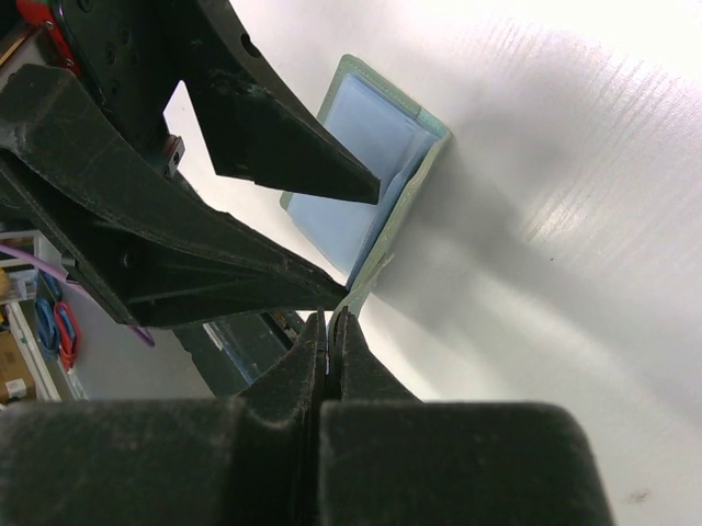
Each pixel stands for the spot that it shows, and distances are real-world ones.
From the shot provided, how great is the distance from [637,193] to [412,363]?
0.139m

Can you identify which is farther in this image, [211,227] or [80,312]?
[80,312]

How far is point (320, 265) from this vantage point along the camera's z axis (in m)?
0.281

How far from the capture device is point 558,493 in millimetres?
30

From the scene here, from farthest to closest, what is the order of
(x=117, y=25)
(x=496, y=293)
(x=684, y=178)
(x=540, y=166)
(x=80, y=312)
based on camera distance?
1. (x=80, y=312)
2. (x=496, y=293)
3. (x=540, y=166)
4. (x=684, y=178)
5. (x=117, y=25)

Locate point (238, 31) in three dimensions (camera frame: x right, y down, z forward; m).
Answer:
(-0.041, -0.083, 0.151)

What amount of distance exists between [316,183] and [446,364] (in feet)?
0.382

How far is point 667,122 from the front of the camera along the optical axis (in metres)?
0.149

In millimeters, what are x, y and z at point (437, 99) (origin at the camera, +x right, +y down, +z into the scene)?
(40, -79, 204)

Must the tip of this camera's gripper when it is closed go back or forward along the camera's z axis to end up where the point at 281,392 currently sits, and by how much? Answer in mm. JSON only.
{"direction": "back", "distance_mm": 68}

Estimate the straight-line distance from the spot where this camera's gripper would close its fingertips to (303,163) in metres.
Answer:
0.075

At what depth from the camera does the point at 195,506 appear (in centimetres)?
3.0

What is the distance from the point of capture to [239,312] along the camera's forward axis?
167 millimetres

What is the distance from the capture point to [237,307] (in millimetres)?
168

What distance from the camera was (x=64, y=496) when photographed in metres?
0.030

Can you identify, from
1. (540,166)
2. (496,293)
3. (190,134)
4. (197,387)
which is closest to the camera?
(540,166)

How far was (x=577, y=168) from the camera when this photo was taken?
0.170m

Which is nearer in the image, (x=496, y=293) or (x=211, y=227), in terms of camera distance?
(x=211, y=227)

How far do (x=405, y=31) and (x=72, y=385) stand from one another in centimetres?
86.4

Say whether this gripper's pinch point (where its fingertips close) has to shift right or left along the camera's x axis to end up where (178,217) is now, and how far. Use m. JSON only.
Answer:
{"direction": "left", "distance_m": 0.042}

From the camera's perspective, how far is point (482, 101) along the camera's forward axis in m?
0.191

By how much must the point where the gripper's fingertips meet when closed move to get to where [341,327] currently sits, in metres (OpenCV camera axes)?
(0.002, -0.001, -0.022)

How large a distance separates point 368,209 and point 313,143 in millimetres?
66

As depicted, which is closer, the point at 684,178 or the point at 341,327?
the point at 341,327

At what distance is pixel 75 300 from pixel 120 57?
0.684 meters

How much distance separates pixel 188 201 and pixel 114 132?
26 mm

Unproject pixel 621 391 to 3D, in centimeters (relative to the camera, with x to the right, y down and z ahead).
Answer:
(10.9, 5.2, 17.3)
